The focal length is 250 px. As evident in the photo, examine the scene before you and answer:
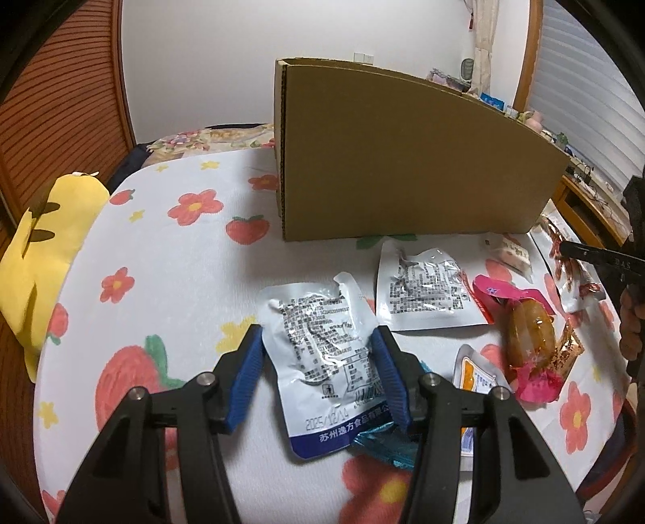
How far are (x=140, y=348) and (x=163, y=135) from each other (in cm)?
213.2

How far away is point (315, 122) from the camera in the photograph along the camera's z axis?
0.11 m

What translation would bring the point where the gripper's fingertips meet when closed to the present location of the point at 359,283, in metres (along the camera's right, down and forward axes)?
(0.026, -0.024, 0.030)

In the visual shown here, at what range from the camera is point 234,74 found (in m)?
1.33

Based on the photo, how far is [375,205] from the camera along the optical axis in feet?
0.55

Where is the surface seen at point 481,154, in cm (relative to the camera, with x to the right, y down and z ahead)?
(11.7, -8.2, 13.8)

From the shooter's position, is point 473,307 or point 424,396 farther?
point 473,307

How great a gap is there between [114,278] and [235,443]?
14.8 centimetres

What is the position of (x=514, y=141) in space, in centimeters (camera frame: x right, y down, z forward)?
(14.8, -9.7, 12.7)

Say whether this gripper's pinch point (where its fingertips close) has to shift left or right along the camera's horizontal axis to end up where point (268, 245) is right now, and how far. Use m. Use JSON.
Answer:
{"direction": "left", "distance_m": 0.037}

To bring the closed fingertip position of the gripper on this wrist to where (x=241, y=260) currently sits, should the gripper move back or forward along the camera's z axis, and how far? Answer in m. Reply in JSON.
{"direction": "forward", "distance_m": 0.034}

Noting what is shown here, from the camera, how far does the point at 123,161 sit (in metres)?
0.66

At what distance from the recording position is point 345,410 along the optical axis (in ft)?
0.31

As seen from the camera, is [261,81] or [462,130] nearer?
[462,130]

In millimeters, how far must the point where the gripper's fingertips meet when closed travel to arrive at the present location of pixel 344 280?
31

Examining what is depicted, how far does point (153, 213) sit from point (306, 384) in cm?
20.8

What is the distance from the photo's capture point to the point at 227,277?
6.06 inches

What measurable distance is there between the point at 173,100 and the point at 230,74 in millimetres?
480

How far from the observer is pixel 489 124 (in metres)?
0.12

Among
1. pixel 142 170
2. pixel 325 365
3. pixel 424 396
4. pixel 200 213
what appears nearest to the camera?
pixel 424 396

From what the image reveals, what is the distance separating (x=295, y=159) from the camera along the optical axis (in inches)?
5.09

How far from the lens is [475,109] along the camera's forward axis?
0.11 metres

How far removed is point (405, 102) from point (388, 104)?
1.0 cm

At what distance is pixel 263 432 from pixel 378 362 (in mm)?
64

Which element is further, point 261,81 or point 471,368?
point 261,81

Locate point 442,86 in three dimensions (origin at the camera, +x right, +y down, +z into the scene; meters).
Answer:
(0.193, -0.287, 0.277)

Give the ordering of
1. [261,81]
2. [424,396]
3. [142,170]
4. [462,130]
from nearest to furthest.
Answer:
[424,396], [462,130], [142,170], [261,81]
